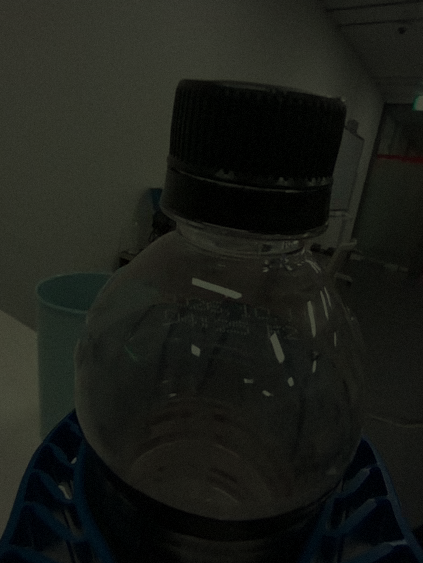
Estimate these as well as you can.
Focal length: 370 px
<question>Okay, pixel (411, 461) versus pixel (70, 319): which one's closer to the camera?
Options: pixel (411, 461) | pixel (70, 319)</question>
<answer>pixel (70, 319)</answer>
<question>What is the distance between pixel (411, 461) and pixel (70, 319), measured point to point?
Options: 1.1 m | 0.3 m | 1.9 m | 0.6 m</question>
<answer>1.9 m</answer>
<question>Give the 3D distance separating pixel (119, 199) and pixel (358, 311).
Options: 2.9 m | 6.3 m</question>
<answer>2.9 m</answer>
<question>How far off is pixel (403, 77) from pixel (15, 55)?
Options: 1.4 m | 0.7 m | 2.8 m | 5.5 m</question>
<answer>5.5 m</answer>
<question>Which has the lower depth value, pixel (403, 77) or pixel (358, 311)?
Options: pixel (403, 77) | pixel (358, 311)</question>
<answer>pixel (358, 311)</answer>
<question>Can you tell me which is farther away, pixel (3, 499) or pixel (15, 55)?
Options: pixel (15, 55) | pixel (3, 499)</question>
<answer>pixel (15, 55)</answer>
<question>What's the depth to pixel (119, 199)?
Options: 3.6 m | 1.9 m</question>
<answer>1.9 m</answer>
